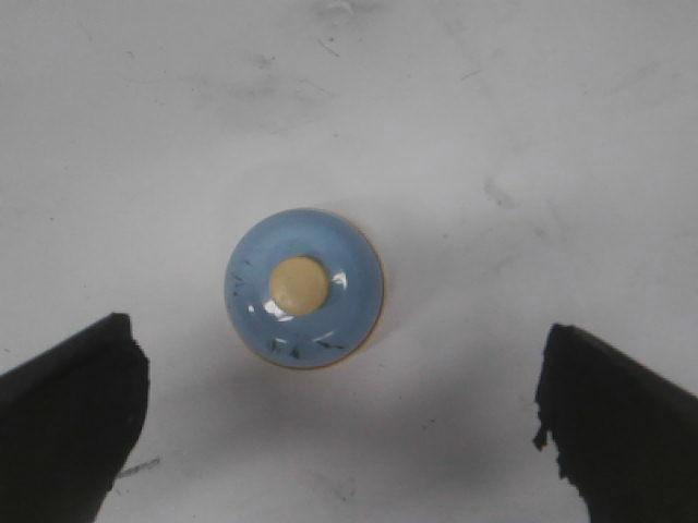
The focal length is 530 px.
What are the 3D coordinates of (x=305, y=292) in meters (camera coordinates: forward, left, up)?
(0.179, 0.015, -0.019)

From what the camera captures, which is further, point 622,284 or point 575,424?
point 622,284

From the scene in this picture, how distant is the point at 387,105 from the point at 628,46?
11.1 centimetres

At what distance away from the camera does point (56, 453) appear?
0.075 metres

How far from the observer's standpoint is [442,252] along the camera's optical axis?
225 millimetres

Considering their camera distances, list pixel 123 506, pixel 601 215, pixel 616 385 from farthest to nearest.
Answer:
pixel 601 215 > pixel 123 506 > pixel 616 385

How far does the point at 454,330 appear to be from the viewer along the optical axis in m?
0.221

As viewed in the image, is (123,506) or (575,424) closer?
(575,424)

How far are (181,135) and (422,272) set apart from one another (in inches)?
4.66

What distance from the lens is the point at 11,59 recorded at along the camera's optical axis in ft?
0.766

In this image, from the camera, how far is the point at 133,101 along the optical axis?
0.232 m

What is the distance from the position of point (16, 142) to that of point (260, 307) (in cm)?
13.5

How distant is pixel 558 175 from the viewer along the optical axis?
231 millimetres

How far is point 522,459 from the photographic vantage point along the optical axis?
213 millimetres

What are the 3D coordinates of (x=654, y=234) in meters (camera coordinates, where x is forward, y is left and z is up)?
(0.228, -0.129, 0.001)

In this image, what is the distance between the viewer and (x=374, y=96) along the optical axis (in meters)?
0.235

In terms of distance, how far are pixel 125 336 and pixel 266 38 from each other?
0.595ft

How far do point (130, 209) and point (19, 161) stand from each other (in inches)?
2.02

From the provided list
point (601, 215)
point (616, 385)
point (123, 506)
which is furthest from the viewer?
point (601, 215)

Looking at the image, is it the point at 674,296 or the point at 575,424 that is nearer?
the point at 575,424

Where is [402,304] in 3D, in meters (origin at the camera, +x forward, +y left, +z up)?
(0.222, -0.022, -0.028)

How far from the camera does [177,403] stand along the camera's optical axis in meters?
0.213

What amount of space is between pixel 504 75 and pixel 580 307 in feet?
0.346
